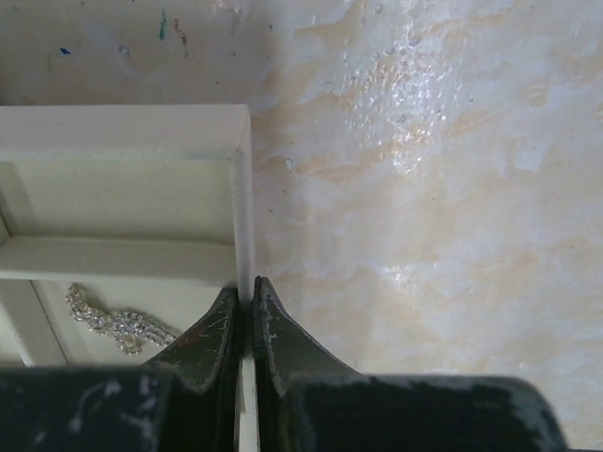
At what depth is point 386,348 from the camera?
0.267m

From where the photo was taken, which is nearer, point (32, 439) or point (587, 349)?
point (32, 439)

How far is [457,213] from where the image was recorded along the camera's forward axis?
0.685 feet

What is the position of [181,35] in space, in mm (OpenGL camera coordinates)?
(-48, 76, -162)

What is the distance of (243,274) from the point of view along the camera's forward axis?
0.383ft

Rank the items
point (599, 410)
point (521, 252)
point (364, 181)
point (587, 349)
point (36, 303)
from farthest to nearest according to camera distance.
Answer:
1. point (599, 410)
2. point (587, 349)
3. point (521, 252)
4. point (364, 181)
5. point (36, 303)

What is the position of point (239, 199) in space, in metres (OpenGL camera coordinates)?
(-0.016, 0.007, -0.103)

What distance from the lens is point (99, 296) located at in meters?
0.155

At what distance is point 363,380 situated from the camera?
33mm

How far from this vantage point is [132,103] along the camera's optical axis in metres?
0.178

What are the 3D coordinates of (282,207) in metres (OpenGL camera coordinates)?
(-0.010, 0.009, -0.208)

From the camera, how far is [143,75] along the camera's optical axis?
171 mm

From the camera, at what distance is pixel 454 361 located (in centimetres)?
27.2

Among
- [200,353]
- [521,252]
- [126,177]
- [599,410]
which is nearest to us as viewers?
[200,353]

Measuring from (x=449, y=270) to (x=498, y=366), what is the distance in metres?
0.090

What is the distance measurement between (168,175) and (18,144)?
4.1cm

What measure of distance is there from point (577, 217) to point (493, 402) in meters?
0.211

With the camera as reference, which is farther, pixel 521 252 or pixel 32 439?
pixel 521 252

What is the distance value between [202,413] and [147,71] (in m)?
0.162

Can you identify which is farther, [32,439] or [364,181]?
[364,181]

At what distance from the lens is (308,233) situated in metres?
0.217

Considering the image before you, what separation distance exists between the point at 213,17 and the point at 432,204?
128mm

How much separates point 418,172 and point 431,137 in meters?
0.017
